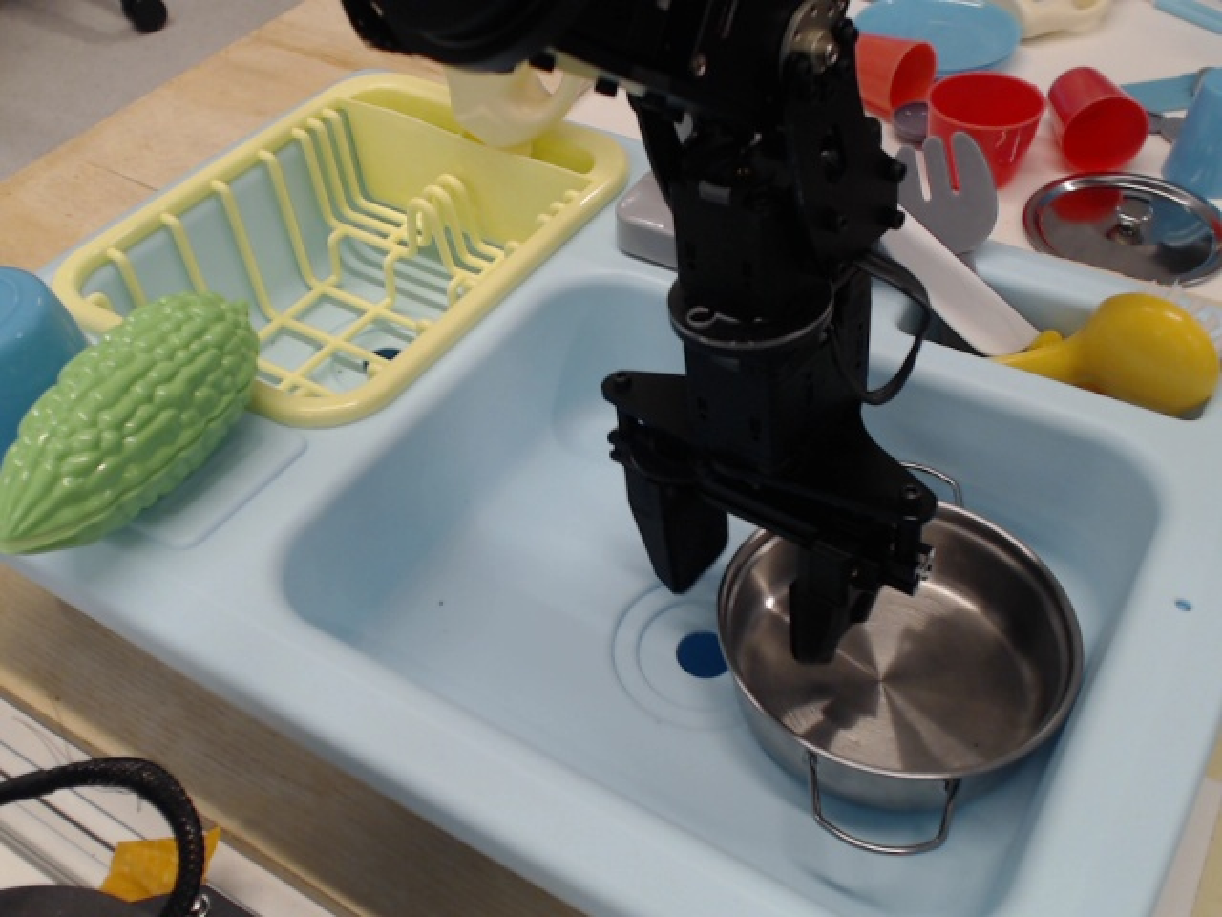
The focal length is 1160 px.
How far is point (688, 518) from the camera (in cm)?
34.5
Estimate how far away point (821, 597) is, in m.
0.306
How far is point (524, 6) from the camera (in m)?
0.171
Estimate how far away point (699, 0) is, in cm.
20.5
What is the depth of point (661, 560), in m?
0.350
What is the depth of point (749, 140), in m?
0.267
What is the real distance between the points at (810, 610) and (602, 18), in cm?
17.5
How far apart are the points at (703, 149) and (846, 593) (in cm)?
11.8
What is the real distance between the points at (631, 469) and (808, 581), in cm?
6.0
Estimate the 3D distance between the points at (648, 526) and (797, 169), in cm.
13.5
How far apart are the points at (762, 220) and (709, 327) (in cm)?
3.1
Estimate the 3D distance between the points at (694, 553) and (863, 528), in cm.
7.4
